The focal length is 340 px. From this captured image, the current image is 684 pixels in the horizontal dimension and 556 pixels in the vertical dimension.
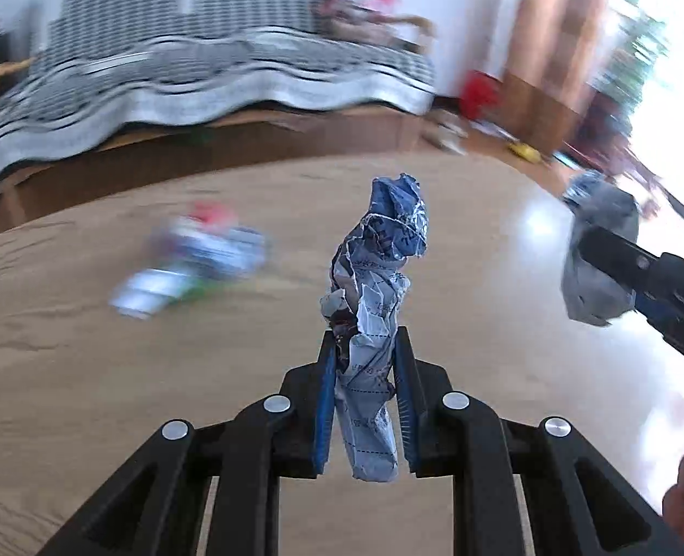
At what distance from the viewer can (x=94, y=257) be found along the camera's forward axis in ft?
0.937

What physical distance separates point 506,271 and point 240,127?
1524mm

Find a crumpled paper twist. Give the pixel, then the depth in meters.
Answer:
(377, 296), 0.116 meters

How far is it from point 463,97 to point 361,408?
2430mm

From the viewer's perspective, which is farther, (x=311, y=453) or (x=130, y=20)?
(x=130, y=20)

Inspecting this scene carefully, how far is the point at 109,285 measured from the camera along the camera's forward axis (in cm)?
26.8

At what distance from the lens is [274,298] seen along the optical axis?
28.6 cm

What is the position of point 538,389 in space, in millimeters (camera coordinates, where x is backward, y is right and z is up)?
(-246, 170, -101)

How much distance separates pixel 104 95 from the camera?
2.163 ft

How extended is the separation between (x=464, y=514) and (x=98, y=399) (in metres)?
0.263

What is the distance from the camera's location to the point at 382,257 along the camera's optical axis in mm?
120

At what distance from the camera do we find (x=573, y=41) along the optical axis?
4.003 ft

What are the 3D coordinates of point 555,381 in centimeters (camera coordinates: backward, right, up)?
(-25.2, 19.4, -9.9)

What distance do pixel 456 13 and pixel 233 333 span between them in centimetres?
227.1

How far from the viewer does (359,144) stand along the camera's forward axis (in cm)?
150.0

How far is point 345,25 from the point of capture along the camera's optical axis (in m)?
1.104

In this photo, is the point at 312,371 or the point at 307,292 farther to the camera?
the point at 307,292

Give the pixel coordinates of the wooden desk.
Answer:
[61,394]

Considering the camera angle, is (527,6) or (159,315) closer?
(159,315)
